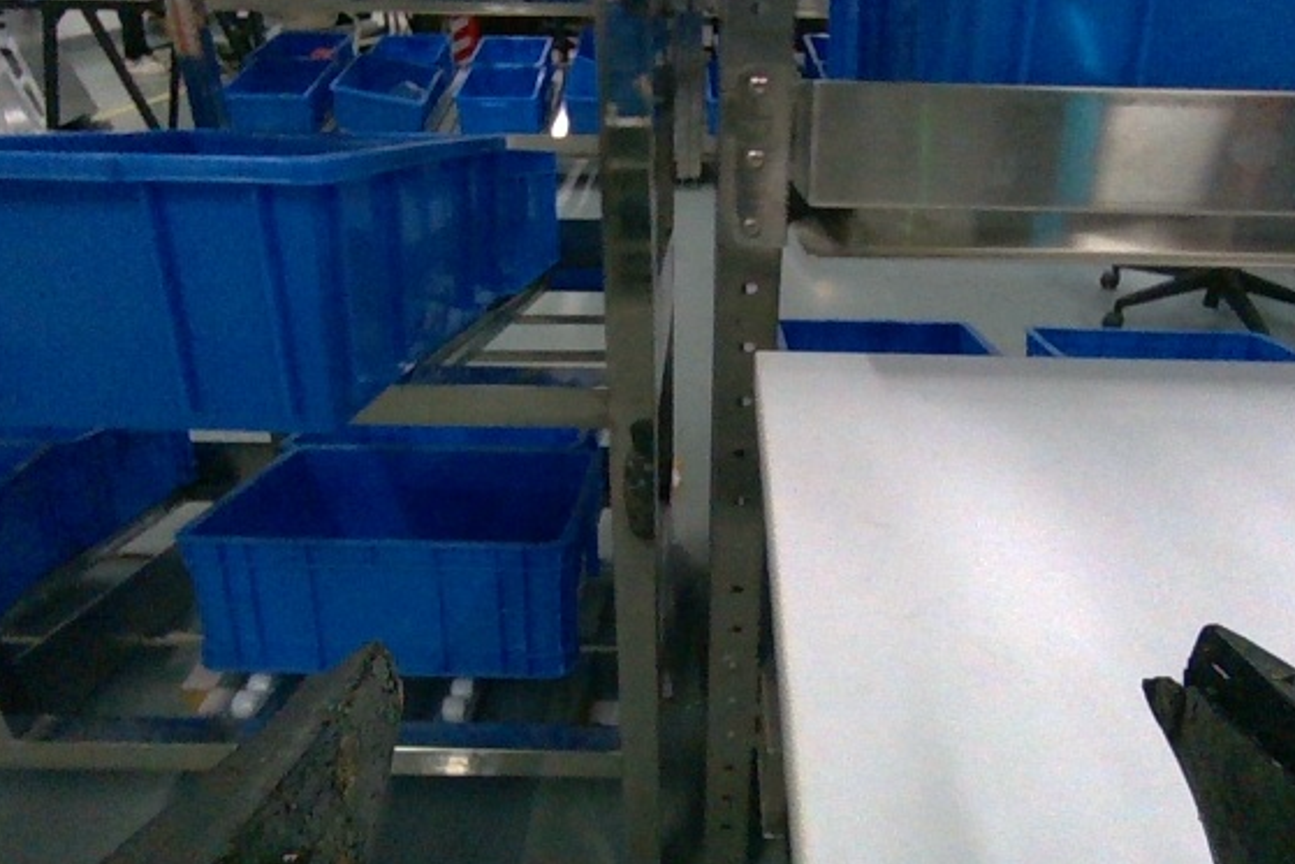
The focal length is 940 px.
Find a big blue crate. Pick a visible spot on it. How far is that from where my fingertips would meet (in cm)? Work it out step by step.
Where the fingertips would meet: pixel (793, 675), depth ≈ 10.0 cm
Big blue crate: pixel (445, 557), depth ≈ 99.4 cm
Ahead = object depth − fingertip depth = 99.4 − 10.0 = 89.4 cm
Right of the fingertips ≈ -29.1 cm
Down from the fingertips ≈ 7.6 cm
Distance = √(ahead² + right² + down²) = √(89.4² + (-29.1)² + 7.6²) = 94.3 cm
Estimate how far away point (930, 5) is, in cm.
56.1
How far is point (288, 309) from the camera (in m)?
0.577
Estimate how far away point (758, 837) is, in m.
1.176
